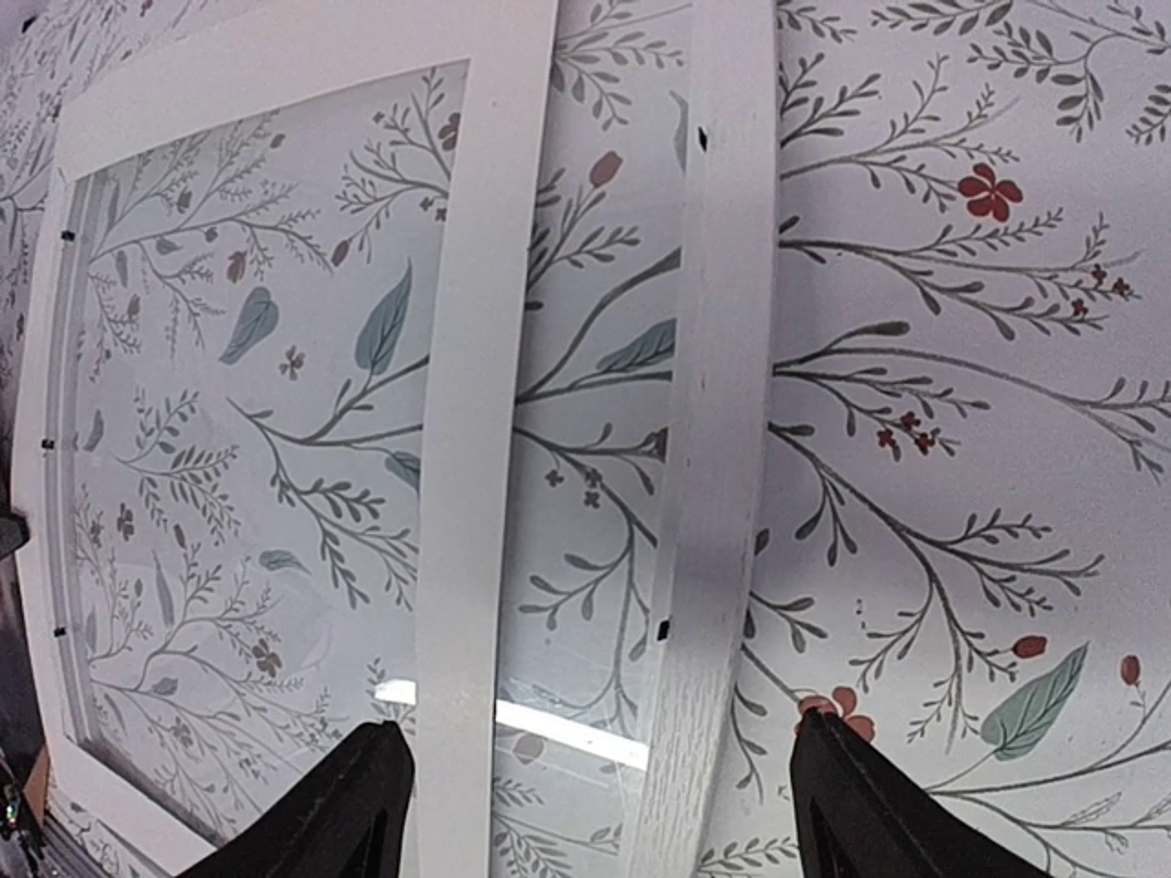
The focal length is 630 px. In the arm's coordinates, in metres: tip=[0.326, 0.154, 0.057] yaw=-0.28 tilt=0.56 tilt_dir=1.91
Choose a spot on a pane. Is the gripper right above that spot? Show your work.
Pane: pixel (249, 300)
Going straight down, the gripper lands at: (667, 659)
Gap right in the picture ≈ -0.139 m
Gap up in the picture ≈ 0.103 m
Picture right, in the arm's axes = (cos(yaw), sin(yaw)) = (cos(-0.28), sin(-0.28)) = (0.961, -0.276)
Picture up, in the arm's axes = (-sin(yaw), cos(yaw)) = (0.276, 0.961)
Move = gap right · picture right + gap up · picture up = -0.139 · (0.961, -0.276) + 0.103 · (0.276, 0.961) = (-0.105, 0.137) m
Goal = tip + move = (0.326, 0.154) + (-0.105, 0.137) = (0.221, 0.291) m
Length of the move = √((-0.105)² + 0.137²) = 0.173 m
Lined up (within 0.02 m)? 0.173 ≥ 0.02, so no
